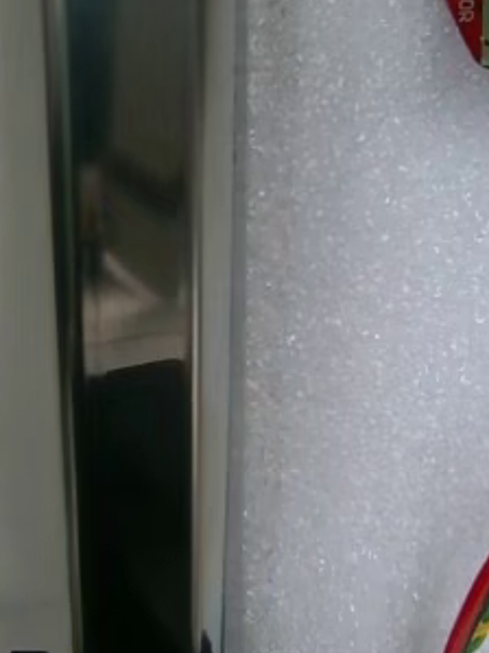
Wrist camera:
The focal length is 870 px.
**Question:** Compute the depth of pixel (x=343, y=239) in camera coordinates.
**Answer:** 10.0 centimetres

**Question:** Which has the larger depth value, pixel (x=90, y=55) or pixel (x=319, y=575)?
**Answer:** pixel (x=319, y=575)

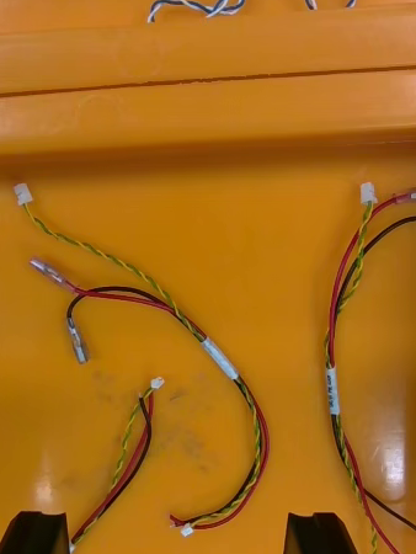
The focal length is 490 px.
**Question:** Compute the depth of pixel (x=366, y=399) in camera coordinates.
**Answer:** 23.2 centimetres

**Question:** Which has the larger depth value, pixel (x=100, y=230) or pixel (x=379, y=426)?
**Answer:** pixel (x=379, y=426)

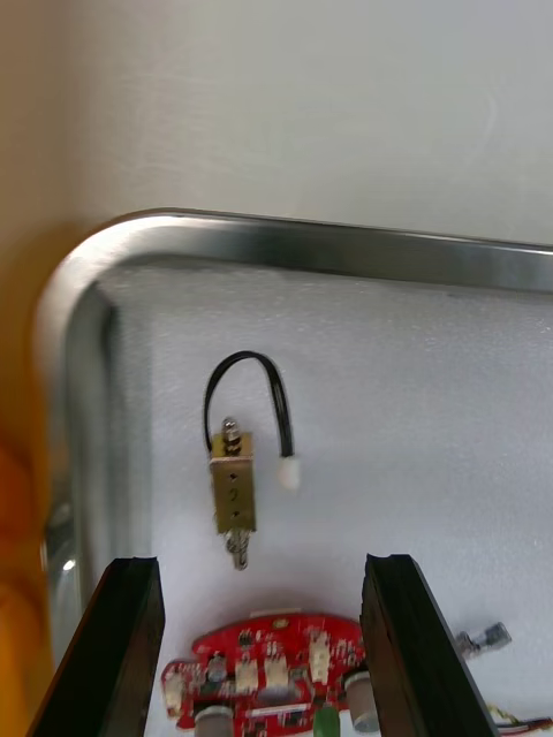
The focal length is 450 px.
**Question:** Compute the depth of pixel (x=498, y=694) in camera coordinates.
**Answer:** 20.5 centimetres

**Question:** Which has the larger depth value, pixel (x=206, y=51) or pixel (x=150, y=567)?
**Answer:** pixel (x=206, y=51)

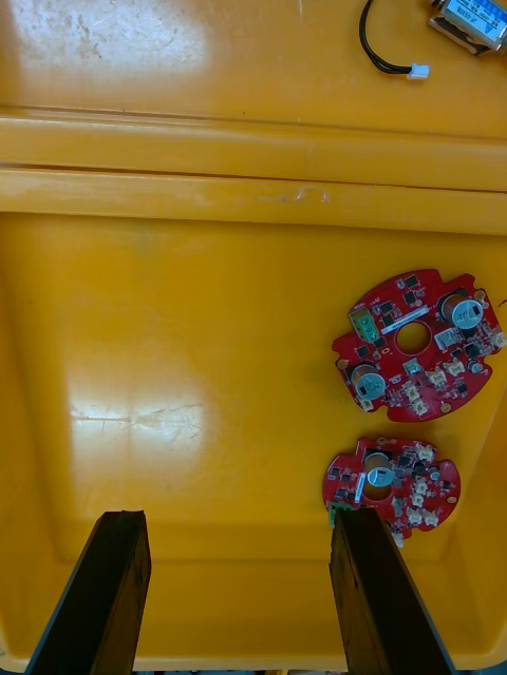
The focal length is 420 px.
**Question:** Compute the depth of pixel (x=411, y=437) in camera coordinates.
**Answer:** 27.2 centimetres

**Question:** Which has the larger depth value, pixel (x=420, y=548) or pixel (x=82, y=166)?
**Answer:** pixel (x=420, y=548)

